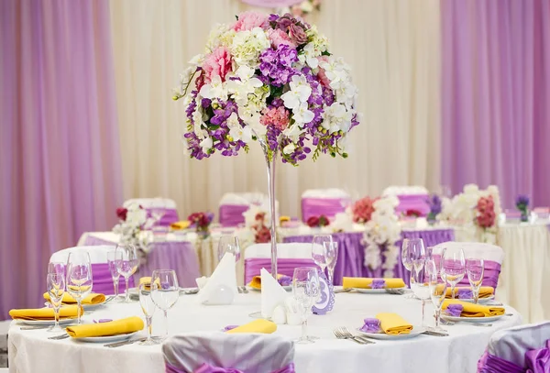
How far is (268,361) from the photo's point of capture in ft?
6.56

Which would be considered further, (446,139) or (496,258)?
(446,139)

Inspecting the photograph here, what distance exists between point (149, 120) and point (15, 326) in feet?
17.3

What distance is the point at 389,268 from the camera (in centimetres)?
537

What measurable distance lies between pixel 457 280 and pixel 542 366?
0.64 meters

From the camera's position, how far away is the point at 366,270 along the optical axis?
5449 mm

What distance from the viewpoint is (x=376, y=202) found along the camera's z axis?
5391 millimetres

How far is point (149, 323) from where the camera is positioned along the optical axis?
2.39m

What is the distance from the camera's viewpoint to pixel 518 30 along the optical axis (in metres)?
8.50

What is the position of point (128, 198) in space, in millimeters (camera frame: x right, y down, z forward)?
(-1378, 112, 7645)

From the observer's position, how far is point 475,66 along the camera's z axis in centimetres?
852

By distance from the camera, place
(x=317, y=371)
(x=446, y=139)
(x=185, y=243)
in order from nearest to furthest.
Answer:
1. (x=317, y=371)
2. (x=185, y=243)
3. (x=446, y=139)

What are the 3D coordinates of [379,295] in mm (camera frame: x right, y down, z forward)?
(412, 432, 3213)

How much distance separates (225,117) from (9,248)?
4.41 metres

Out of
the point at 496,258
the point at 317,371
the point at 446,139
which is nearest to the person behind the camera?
the point at 317,371

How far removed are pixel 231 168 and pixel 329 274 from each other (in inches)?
199

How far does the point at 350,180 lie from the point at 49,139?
10.6 ft

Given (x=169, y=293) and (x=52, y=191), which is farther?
(x=52, y=191)

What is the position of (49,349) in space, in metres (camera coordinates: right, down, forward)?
(-0.68, 0.49, 2.45)

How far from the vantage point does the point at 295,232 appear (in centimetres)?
550

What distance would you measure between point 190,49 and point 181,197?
1.47 metres

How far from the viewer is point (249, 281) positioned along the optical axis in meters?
3.83
